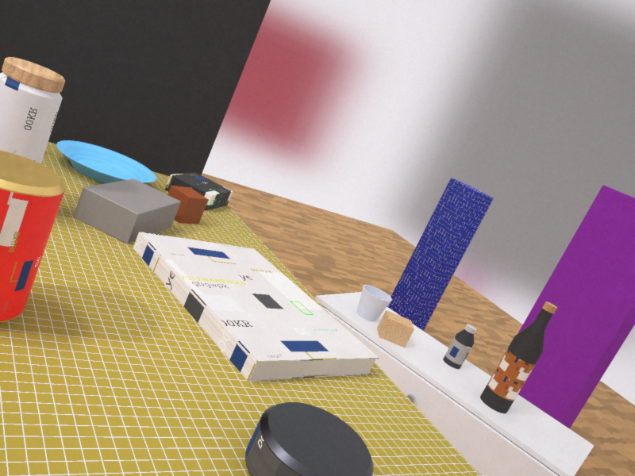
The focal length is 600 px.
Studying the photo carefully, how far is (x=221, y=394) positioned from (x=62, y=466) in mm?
152

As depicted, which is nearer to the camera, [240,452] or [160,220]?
[240,452]

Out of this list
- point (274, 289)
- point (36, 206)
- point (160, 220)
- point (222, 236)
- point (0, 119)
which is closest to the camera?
point (36, 206)

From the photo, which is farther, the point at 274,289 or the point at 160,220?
the point at 160,220

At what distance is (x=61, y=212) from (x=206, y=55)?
0.496 metres

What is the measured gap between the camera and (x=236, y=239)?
86.2 cm

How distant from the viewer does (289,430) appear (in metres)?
0.402

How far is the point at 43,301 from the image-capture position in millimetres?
489

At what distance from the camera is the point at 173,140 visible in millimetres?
1102

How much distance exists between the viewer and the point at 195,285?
596mm

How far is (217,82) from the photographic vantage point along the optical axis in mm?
1096

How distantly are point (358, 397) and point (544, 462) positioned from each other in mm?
1006

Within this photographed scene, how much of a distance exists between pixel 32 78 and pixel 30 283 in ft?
0.790

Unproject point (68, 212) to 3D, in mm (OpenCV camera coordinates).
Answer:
(-287, -30, 688)

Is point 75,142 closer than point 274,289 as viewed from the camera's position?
No

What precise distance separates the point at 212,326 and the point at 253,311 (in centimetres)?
5.6

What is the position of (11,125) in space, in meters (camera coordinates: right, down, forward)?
(-0.300, -0.110, 0.585)

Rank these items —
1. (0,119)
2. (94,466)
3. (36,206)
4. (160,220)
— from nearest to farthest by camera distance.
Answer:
(94,466) < (36,206) < (0,119) < (160,220)

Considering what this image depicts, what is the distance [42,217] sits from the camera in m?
0.415

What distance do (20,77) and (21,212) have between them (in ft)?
0.786

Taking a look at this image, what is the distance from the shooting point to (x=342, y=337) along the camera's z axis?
24.92 inches

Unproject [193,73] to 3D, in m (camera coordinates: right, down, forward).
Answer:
(-0.222, -0.295, 1.067)

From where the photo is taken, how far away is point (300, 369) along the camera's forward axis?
0.552 metres
